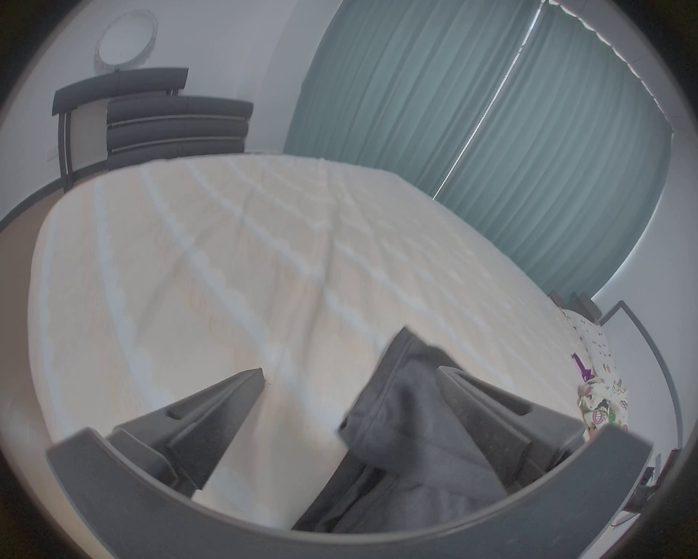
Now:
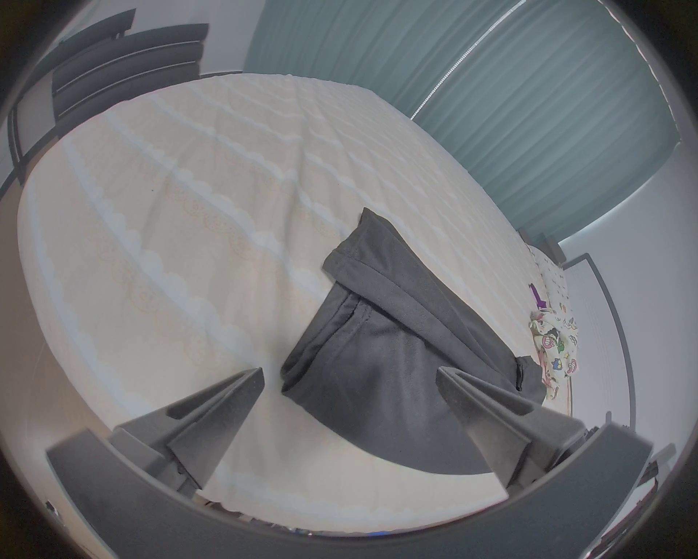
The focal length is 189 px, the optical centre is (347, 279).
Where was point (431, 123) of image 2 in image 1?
[453, 199]
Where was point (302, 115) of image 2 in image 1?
[333, 200]
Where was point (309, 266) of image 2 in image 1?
[332, 393]
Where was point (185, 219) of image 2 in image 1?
[189, 317]
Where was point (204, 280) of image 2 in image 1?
hidden
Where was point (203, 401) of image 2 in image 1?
on the gripper
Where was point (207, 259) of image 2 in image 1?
[205, 376]
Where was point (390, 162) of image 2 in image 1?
[423, 248]
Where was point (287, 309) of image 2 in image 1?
[299, 452]
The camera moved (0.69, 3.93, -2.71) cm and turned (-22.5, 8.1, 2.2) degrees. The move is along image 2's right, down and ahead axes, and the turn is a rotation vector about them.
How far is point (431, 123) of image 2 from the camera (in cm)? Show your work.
Same point in image 1: (453, 199)
Lens distortion: too large to triangulate
Depth by eye ≈ 104.3 cm
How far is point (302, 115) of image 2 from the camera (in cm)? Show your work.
Same point in image 1: (333, 200)
Lens distortion: too large to triangulate
Depth by eye ≈ 26.2 cm
